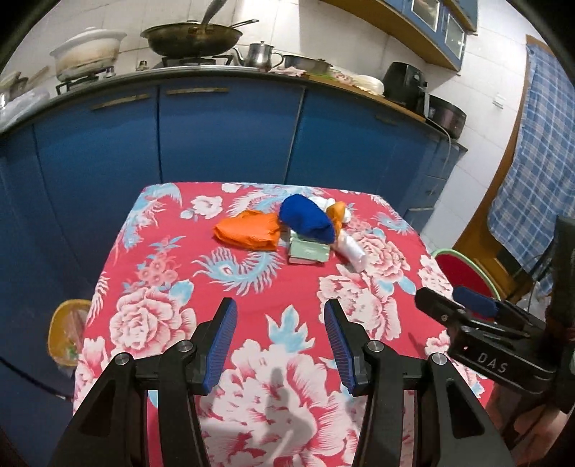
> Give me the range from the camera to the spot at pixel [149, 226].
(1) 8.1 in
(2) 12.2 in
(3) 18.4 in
(2)
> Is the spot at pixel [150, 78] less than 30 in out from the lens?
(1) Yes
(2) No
(1)
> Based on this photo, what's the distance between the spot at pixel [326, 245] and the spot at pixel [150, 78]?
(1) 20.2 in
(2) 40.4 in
(1)
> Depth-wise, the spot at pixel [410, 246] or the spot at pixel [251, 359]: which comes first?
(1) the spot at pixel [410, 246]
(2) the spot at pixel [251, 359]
(2)
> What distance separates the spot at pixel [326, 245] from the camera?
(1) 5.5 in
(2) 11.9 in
(2)
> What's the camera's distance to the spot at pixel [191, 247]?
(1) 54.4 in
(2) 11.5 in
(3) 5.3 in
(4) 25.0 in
(2)
